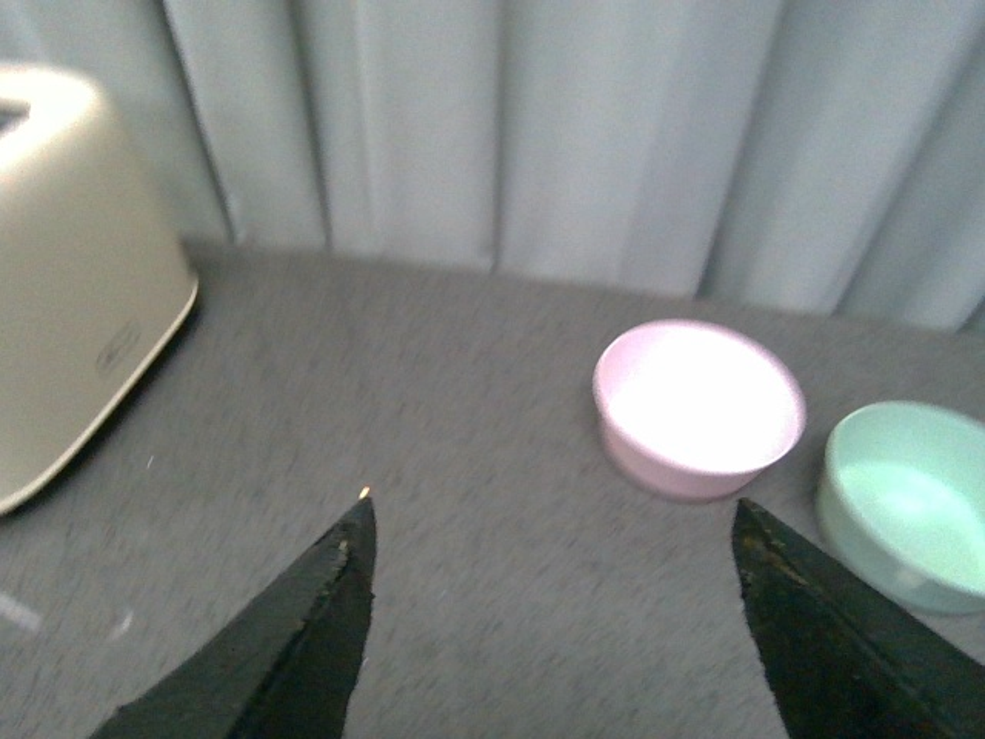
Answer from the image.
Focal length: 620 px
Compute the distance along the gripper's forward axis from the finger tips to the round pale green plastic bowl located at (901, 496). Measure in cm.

20.0 centimetres

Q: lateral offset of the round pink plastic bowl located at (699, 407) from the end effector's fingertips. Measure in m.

right 0.127 metres

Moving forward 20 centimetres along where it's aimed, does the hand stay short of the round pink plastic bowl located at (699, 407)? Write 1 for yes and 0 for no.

1

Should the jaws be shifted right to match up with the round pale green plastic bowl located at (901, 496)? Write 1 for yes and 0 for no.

1

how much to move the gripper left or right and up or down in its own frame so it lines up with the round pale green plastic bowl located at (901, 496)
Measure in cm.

right 23.2 centimetres, down 17.1 centimetres

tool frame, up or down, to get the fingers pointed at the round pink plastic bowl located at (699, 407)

down

